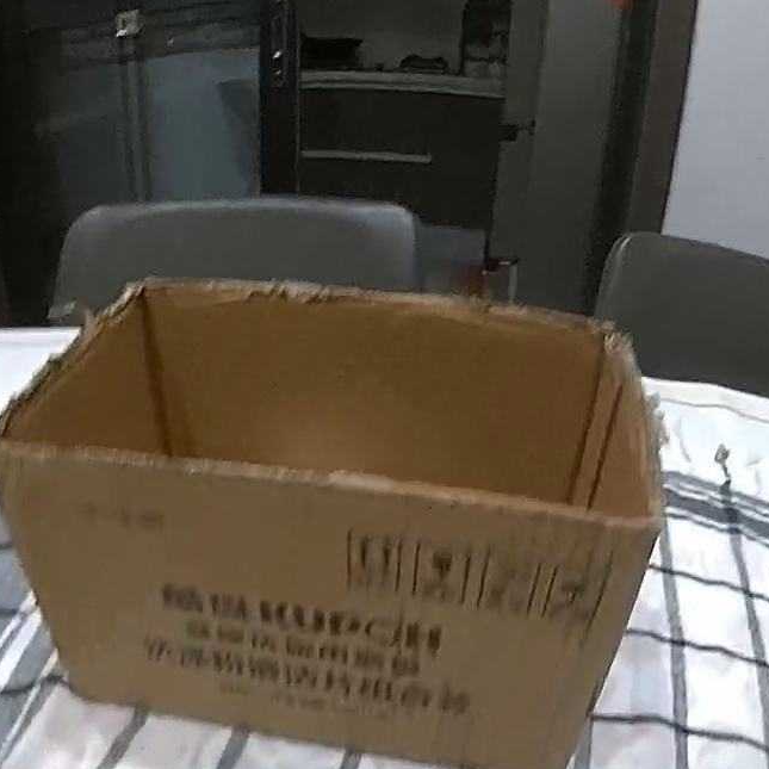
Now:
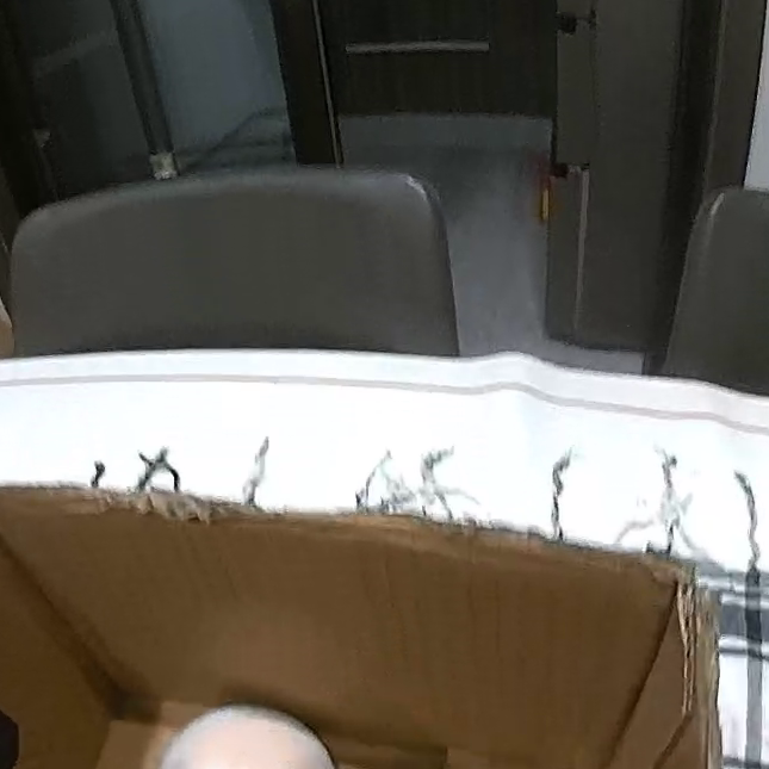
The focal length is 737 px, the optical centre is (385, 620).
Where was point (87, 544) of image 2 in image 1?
[215, 332]
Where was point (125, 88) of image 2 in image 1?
[119, 155]
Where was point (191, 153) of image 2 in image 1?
hidden
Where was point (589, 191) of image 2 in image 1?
[516, 284]
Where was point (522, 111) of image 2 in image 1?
[455, 223]
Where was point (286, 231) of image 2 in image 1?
[301, 242]
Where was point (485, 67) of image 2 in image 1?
[425, 179]
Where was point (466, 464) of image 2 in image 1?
hidden
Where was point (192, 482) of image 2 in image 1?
hidden
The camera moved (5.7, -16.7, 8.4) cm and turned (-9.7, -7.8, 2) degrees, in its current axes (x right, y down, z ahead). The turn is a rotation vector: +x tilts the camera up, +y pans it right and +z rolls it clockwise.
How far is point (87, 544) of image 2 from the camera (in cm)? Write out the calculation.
Same point in image 1: (215, 332)
Lens distortion: too large to triangulate
Depth ≈ 22.6 cm
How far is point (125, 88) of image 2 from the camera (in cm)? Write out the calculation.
Same point in image 1: (119, 155)
Lens distortion: too large to triangulate
Depth ≈ 109.4 cm
